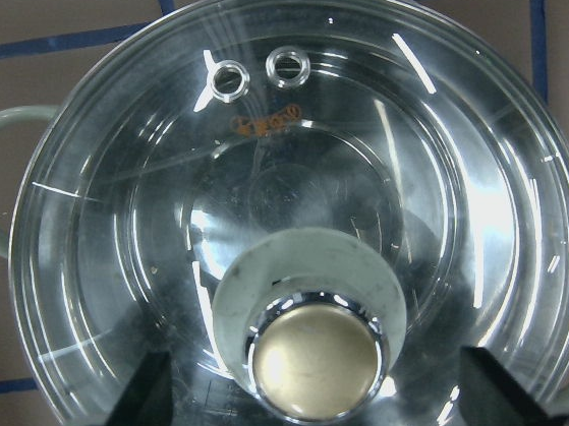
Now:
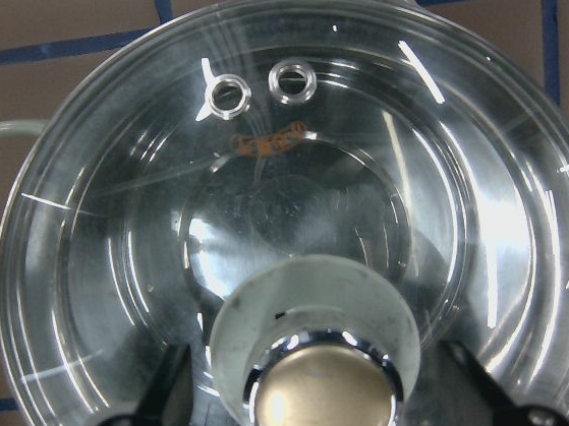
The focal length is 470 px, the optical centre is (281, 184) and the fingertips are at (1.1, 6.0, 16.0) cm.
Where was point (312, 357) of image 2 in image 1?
[305, 316]
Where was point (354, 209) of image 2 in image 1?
[349, 194]
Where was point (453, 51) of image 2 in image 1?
[442, 42]
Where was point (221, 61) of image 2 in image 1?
[221, 50]
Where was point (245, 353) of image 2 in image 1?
[244, 318]
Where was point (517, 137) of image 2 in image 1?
[504, 127]
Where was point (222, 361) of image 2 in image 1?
[223, 325]
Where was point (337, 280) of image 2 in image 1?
[329, 250]
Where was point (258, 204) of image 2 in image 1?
[257, 190]
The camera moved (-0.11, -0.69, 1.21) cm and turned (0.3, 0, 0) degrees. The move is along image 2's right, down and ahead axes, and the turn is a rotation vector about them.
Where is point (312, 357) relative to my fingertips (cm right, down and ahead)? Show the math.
Same point in image 1: (305, 316)
Lens distortion: small
With the camera's turn undone = (305, 316) rotated by (-0.3, 0, 0) degrees = (305, 319)
Parallax in y = 319 - 357 = -38 px
Pixels from centre = 319 - 184 = 135 px
Depth = (focal length × move down - pixels from centre × move ahead) / parallax = (470 × (-0.69) - 135 × 1.21) / (-38) = (-324.3 - 163.35) / (-38) = -487.65 / (-38) = 12.8 cm
Right of the camera = (x - centre x) × depth / focal length = (312 - 281) × 12.8 / 470 = 0.8 cm
Down from the camera = (y - centre y) × depth / focal length = (357 - 184) × 12.8 / 470 = 4.7 cm
From the fingertips = (right, down, depth) - fingertips = (0.8, 4.7, 12.8) - (1.1, 6.0, 16.0) = (-0.3, -1.3, -3.2) cm
Would the fingertips close on that exact spot? maybe
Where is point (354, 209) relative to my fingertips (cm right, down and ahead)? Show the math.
Same point in image 1: (349, 194)
Lens distortion: small
With the camera's turn undone = (349, 194) rotated by (-0.3, 0, 0) degrees = (349, 196)
Parallax in y = 196 - 209 = -13 px
Pixels from centre = 196 - 184 = 12 px
Depth = (focal length × move down - pixels from centre × move ahead) / parallax = (470 × (-0.69) - 12 × 1.21) / (-13) = (-324.3 - 14.52) / (-13) = -338.82 / (-13) = 26.1 cm
Right of the camera = (x - centre x) × depth / focal length = (354 - 281) × 26.1 / 470 = 4.1 cm
Down from the camera = (y - centre y) × depth / focal length = (209 - 184) × 26.1 / 470 = 1.4 cm
From the fingertips = (right, down, depth) - fingertips = (4.1, 1.4, 26.1) - (1.1, 6.0, 16.0) = (3.0, -4.6, 10.1) cm
Would the fingertips close on that exact spot? no
